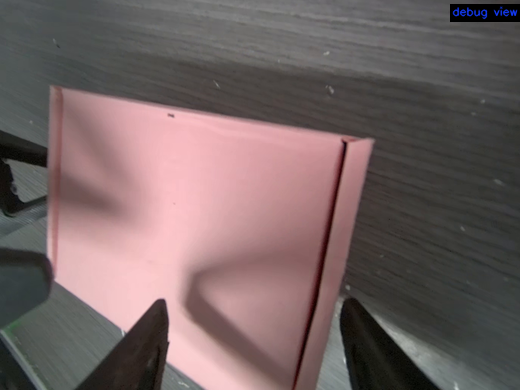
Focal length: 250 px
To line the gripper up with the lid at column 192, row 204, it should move 23 millimetres to the left and 31 millimetres up.
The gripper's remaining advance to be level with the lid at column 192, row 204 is 20 millimetres.
